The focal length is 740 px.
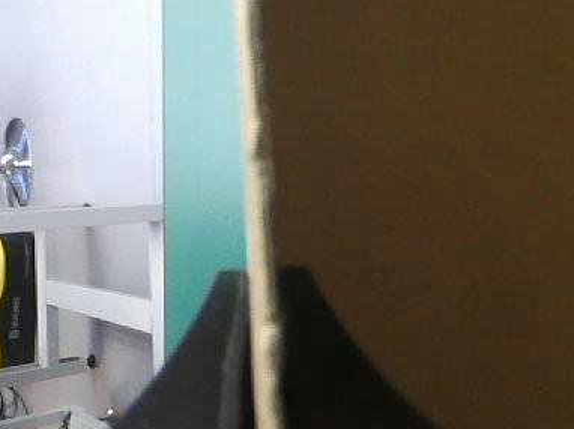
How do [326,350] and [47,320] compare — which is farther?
[47,320]

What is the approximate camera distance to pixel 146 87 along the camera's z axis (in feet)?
7.51

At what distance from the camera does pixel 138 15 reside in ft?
7.56

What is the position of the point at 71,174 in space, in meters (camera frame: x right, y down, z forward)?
(-0.799, -0.147, 2.731)

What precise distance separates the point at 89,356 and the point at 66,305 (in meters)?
0.21

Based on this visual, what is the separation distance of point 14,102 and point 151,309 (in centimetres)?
156.3

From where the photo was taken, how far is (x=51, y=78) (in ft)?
9.38

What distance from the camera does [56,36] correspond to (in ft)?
9.23

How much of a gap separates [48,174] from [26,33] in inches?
25.49

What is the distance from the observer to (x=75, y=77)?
268.8cm

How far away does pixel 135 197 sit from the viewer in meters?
2.36

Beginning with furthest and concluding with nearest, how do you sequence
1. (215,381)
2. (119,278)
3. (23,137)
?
1. (23,137)
2. (119,278)
3. (215,381)

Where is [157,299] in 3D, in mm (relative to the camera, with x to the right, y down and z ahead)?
(-356, 231, 2063)

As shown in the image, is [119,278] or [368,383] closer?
[368,383]

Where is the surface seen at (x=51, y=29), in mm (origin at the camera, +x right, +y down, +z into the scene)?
(-929, -732, 2849)

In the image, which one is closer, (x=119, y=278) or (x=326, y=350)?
(x=326, y=350)

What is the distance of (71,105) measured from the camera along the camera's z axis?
8.914 feet

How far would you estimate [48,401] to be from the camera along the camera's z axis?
291.5cm

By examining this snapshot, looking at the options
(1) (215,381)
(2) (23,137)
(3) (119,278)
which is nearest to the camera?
(1) (215,381)

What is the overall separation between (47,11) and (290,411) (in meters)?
3.07

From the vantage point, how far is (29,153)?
120.56 inches

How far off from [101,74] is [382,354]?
2.52 m

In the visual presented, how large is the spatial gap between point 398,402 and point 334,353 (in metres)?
0.01
